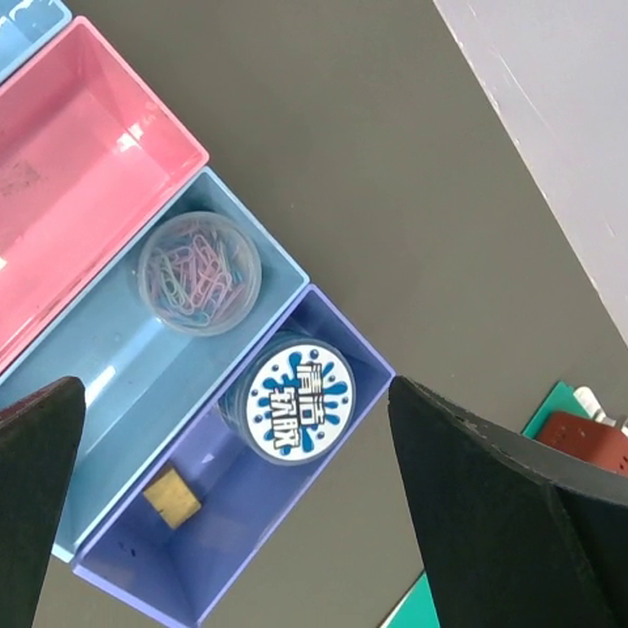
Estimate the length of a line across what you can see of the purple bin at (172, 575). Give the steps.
True size ≈ 16.6 cm
Edges: (126, 602), (355, 331)
Size in pixels = √((355 − 126)² + (602 − 331)²) = 355 px
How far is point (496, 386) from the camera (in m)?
0.395
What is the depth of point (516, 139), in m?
0.369
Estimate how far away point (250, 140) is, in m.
0.303
